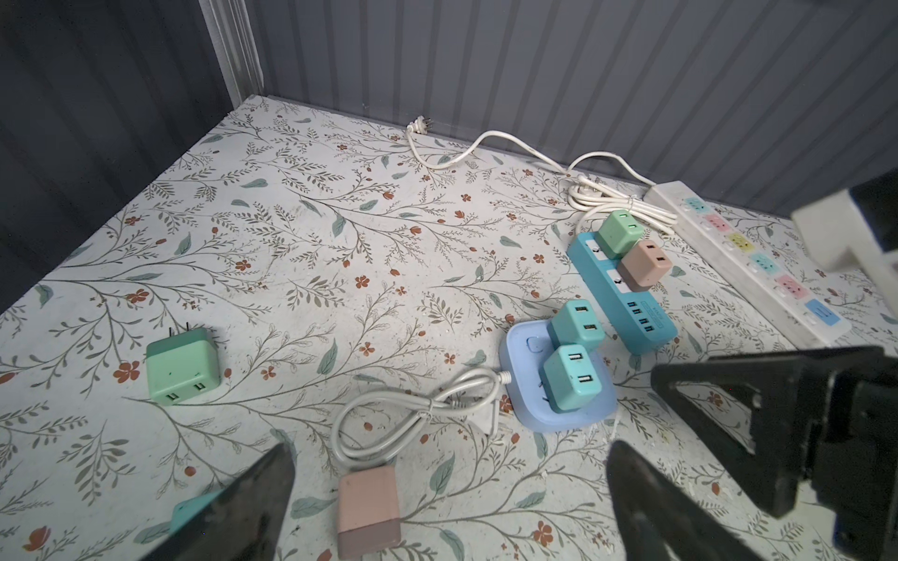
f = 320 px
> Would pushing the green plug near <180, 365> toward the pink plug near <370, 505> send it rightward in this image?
yes
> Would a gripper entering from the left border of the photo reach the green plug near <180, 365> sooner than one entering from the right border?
yes
